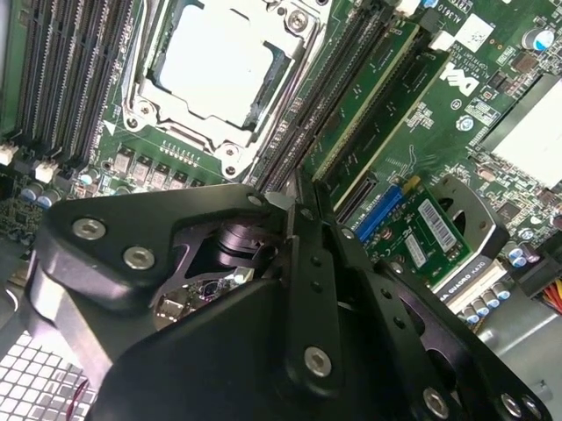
Determine whether the processor socket at x=215, y=66 is positioned at a distance of less than 2 in from the camera. No.
At what distance from the camera does the surface at x=128, y=202 appear in inches? Around 3.4 in.
How far apart are the processor socket at x=215, y=66 and the surface at x=128, y=202 in real space, point to point in inches? Around 3.7 in.
